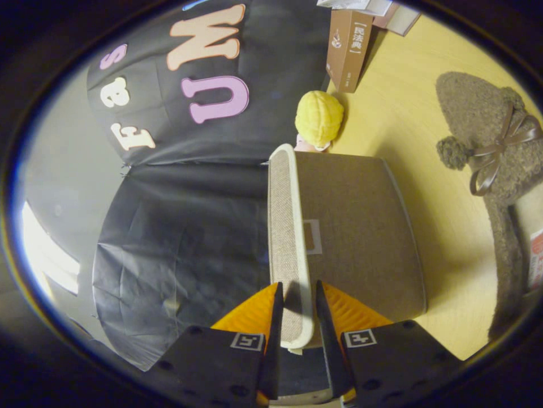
### Please tell me the depth of the point at <238, 79> as seen from the camera. Answer in cm.
61.7 centimetres

### If I drew a straight line from the point at <251, 254> to the point at <407, 235>, how long would it be? Answer in cm.
68.7 centimetres

### For the point at <407, 235> and the point at <184, 194>, whose distance to the camera is larger?
The point at <184, 194>

### I'm checking: the point at <309, 189> further than 30 centimetres from the camera?
Nope

